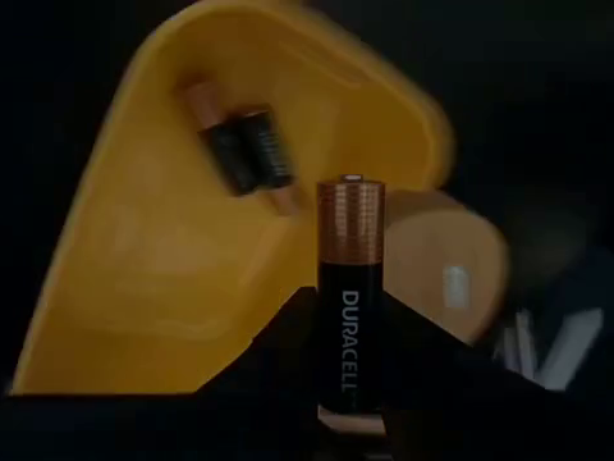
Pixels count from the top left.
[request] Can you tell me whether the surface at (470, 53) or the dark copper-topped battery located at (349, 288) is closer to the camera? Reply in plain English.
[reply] When the surface at (470, 53) and the dark copper-topped battery located at (349, 288) are compared by distance to the camera, the closer is the dark copper-topped battery located at (349, 288).
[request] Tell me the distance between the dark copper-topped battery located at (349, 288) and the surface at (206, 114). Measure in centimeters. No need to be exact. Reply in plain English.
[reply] The estimated distance from the surface at (206, 114) to the dark copper-topped battery located at (349, 288) is 9 centimeters.
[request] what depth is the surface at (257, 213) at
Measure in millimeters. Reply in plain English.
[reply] Seen from the camera, the surface at (257, 213) lies at a depth of 185 millimeters.
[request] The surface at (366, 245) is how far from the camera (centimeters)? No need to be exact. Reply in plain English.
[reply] The surface at (366, 245) has a depth from the camera of 9 centimeters.
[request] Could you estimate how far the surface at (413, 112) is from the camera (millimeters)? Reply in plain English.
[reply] Relative to the camera, the surface at (413, 112) sits at a depth of 131 millimeters.
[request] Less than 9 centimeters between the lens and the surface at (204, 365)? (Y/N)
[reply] N
